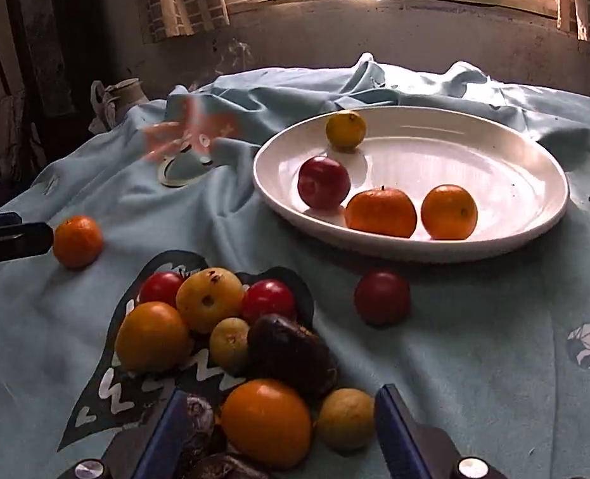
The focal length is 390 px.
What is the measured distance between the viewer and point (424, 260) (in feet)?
0.700

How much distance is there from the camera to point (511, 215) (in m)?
0.261

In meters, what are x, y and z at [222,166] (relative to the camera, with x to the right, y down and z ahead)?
(-0.070, -0.072, 0.375)

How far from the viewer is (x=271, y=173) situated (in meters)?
0.318

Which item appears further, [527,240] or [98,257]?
[98,257]

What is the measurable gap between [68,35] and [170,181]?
55.34 inches

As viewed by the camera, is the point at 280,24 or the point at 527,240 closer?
the point at 527,240

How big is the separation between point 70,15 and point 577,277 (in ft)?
5.766

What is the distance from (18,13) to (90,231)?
74.08 inches

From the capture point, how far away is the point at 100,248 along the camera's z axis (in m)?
0.302

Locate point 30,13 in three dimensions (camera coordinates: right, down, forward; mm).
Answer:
(-1175, -1096, 1255)

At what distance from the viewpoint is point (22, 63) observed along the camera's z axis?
4.772 feet

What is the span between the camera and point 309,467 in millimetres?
145

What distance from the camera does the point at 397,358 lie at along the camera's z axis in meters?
0.182

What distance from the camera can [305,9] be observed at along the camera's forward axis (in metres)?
1.065

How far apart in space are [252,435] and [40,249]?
0.152 meters

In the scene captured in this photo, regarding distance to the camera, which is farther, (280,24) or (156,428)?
(280,24)

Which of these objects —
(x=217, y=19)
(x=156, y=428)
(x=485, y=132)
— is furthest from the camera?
(x=217, y=19)

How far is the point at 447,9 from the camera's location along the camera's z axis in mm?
883

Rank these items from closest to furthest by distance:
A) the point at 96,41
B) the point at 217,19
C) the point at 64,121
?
the point at 217,19, the point at 96,41, the point at 64,121

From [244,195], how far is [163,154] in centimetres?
15.4

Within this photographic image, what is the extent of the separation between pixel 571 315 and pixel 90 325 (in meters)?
0.305

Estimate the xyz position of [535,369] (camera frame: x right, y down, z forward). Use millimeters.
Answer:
(122, 60, 161)
